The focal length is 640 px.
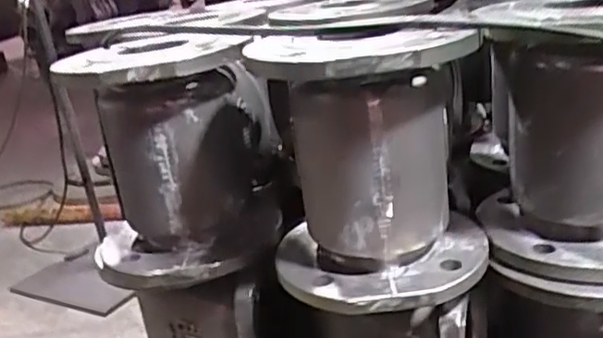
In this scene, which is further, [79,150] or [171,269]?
[79,150]

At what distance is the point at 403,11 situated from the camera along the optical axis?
21.88 inches

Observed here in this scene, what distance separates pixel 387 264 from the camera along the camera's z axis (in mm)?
496

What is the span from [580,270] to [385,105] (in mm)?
190

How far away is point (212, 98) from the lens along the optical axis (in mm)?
541

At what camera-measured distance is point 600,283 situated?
0.466 metres

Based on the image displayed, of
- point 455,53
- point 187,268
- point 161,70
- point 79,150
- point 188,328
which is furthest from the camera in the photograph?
point 79,150

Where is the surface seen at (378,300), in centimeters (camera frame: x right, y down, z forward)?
(5.7, 9.7, 47.4)

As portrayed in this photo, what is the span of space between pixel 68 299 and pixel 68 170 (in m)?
0.479

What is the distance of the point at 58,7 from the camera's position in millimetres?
2076

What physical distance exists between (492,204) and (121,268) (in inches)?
13.50

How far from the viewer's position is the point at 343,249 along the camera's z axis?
50.7 centimetres

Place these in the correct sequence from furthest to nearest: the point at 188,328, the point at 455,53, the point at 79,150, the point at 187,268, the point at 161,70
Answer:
the point at 79,150
the point at 188,328
the point at 187,268
the point at 161,70
the point at 455,53

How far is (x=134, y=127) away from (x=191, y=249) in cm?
13.0

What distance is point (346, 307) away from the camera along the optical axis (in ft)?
1.596

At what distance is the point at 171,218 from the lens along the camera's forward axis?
0.563 metres

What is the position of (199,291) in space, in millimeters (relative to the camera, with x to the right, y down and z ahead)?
(-97, 116, 606)

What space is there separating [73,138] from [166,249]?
1022 mm

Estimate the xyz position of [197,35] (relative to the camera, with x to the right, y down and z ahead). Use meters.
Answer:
(-0.085, -0.109, 0.523)

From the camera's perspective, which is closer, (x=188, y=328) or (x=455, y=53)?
(x=455, y=53)

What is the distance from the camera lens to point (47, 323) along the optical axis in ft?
4.285

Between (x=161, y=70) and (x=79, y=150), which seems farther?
(x=79, y=150)

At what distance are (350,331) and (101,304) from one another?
0.806 metres
